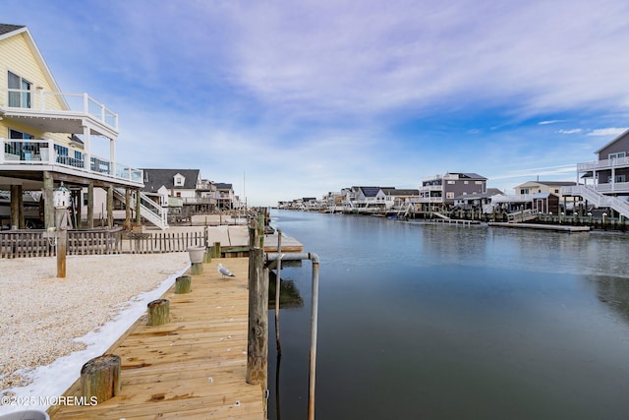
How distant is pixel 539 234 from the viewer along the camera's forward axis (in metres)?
37.1

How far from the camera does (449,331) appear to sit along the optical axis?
941 centimetres

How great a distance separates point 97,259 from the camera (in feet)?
45.5

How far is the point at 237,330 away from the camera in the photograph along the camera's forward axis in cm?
579

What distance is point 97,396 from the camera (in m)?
3.59

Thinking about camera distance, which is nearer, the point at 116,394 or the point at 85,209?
the point at 116,394

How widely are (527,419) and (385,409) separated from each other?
254cm

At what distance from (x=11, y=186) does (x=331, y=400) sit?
24.4 meters

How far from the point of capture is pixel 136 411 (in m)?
3.45

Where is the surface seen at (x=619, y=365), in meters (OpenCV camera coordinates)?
(7.36, 3.75, 7.36)

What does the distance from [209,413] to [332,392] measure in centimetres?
362

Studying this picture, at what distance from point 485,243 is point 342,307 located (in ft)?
82.2

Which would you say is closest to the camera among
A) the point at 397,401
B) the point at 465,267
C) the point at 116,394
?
the point at 116,394

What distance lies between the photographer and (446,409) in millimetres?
5875

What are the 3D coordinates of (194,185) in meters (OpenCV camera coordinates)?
(-24.91, -5.08, 63.16)

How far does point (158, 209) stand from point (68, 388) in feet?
87.6

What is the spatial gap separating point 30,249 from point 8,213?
14679 millimetres

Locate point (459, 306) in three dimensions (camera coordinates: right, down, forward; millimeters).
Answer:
(5632, 3742, 11859)

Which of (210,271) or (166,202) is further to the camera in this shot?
(166,202)

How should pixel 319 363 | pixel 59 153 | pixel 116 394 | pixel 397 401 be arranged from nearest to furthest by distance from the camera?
pixel 116 394 < pixel 397 401 < pixel 319 363 < pixel 59 153

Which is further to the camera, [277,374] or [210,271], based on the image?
[210,271]

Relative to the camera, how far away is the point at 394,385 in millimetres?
6625

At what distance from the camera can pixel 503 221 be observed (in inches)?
2085
